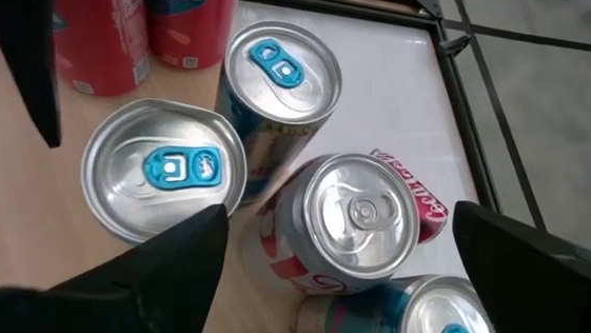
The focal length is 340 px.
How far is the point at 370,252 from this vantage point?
5.49 inches

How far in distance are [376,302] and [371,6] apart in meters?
0.56

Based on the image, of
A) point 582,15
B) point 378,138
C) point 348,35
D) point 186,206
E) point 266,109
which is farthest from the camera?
point 582,15

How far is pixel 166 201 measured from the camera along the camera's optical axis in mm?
112

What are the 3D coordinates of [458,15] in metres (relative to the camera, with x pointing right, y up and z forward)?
(1.036, 0.958, 2.108)

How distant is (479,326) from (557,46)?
298.1 cm

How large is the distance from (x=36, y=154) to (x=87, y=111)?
42 mm

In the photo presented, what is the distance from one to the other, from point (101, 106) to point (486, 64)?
2260mm

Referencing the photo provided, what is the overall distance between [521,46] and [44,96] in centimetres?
272.7

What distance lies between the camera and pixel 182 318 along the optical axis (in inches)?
2.99

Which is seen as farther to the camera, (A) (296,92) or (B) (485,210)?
(A) (296,92)

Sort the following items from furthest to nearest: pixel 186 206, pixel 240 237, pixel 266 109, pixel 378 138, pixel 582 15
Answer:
pixel 582 15
pixel 378 138
pixel 240 237
pixel 266 109
pixel 186 206

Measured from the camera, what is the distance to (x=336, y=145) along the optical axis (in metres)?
0.47

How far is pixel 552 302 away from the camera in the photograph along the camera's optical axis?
0.225 feet

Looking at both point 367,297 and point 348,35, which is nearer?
point 367,297

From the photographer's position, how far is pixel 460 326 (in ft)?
0.42

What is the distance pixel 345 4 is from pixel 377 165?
486 millimetres

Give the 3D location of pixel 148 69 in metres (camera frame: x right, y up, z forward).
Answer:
(-0.109, 0.072, 0.256)

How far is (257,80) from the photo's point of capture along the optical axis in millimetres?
140

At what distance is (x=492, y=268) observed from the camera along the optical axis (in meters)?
0.09

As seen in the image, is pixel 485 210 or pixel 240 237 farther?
pixel 240 237

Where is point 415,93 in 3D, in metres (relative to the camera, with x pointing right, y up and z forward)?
(0.198, 0.120, 0.553)

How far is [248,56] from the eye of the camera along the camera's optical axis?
0.471 ft
